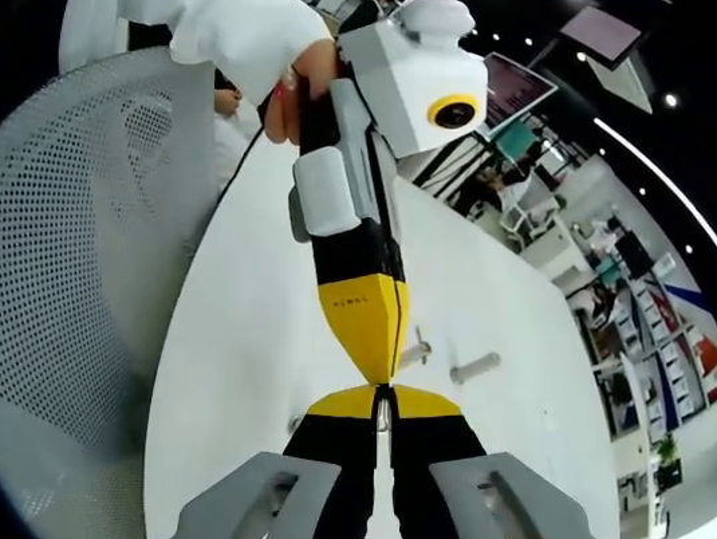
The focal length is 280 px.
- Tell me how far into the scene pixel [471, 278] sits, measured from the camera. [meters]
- 0.509 meters.
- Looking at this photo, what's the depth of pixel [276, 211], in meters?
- 0.324 meters.
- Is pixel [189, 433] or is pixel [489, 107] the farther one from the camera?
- Pixel [489, 107].
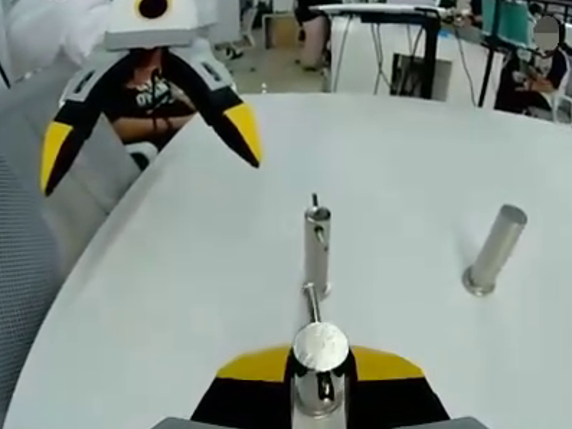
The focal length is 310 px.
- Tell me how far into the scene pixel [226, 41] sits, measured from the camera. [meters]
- 3.853 meters.
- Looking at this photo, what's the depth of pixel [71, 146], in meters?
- 0.173 meters.
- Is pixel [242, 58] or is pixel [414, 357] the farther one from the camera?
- Pixel [242, 58].
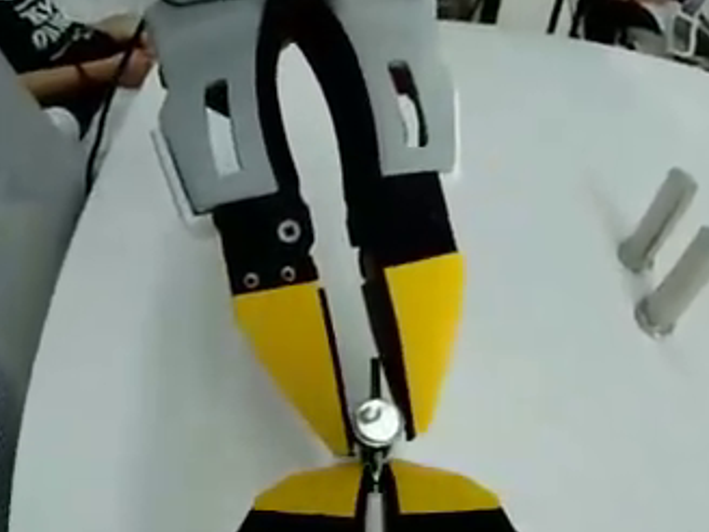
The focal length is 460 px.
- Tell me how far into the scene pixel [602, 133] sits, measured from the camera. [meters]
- 0.345 meters.
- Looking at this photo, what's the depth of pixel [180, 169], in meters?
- 0.105 meters.
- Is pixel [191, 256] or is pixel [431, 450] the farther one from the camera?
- Pixel [191, 256].
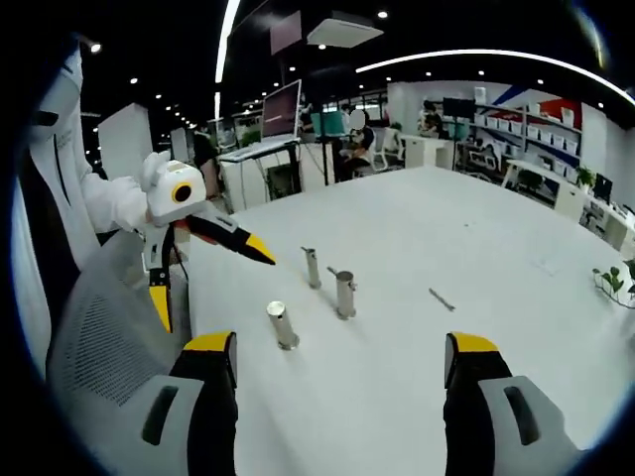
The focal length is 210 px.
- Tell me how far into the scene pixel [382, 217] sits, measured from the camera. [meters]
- 0.503 meters.
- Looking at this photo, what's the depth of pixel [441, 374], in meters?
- 0.174 meters.
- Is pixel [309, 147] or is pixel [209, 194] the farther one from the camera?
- Pixel [209, 194].
